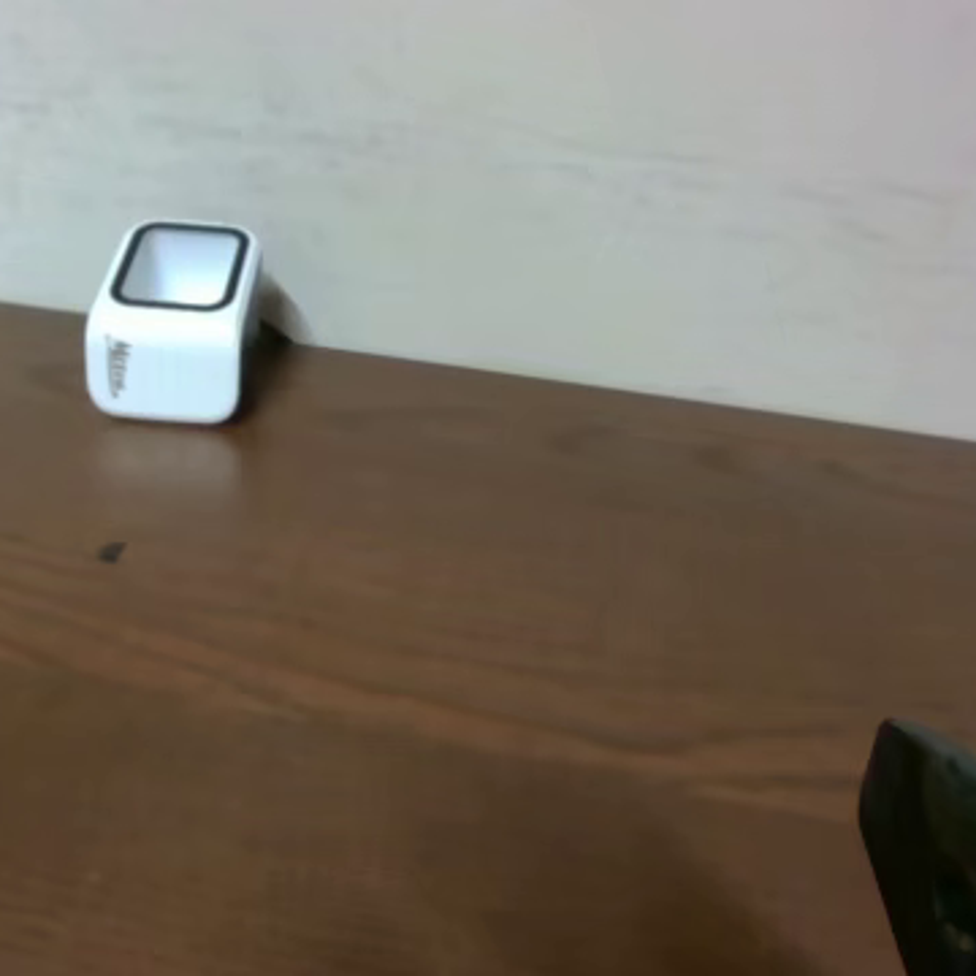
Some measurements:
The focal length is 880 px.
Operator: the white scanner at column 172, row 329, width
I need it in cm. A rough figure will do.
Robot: 9 cm
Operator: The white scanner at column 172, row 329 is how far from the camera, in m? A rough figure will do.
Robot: 0.48 m
